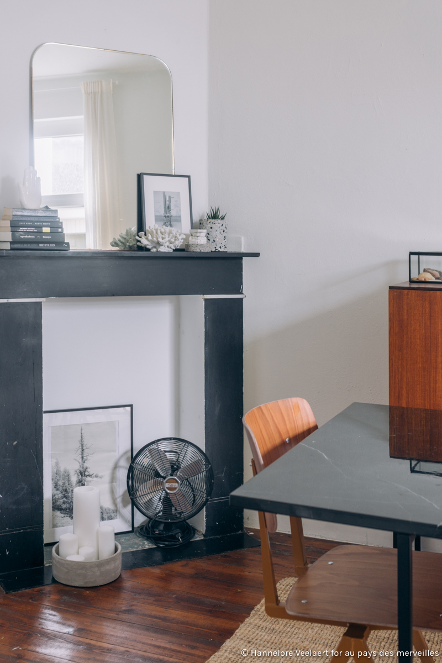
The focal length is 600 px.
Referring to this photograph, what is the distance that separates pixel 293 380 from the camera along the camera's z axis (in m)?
2.97

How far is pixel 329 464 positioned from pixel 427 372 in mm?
948

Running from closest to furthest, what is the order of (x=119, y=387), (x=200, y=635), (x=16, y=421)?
(x=200, y=635), (x=16, y=421), (x=119, y=387)

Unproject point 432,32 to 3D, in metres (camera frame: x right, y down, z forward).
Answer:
(0.90, -1.27, 2.55)

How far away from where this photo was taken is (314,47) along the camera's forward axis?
2.79m

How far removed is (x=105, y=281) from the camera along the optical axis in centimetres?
262

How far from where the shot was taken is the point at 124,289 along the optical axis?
2660mm

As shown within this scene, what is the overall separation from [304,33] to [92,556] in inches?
99.3

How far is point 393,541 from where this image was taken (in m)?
2.60

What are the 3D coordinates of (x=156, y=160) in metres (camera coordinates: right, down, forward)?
(-0.31, -0.82, 2.88)

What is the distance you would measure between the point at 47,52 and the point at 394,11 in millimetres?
1515

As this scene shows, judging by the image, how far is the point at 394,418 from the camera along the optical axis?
185 centimetres

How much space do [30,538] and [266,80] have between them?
7.72ft

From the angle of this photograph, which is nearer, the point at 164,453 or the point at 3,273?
the point at 3,273

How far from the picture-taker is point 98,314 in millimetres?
2883

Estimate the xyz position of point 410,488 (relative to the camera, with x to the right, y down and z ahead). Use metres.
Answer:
(0.39, 0.32, 1.22)

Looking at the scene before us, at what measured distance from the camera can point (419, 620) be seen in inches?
51.7

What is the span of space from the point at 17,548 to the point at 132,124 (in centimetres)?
195

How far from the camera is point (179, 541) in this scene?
2.82 metres

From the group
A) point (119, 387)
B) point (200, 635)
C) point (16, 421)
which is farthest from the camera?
point (119, 387)

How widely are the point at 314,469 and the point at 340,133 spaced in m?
1.90

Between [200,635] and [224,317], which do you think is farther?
[224,317]

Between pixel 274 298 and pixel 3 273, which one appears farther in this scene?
pixel 274 298
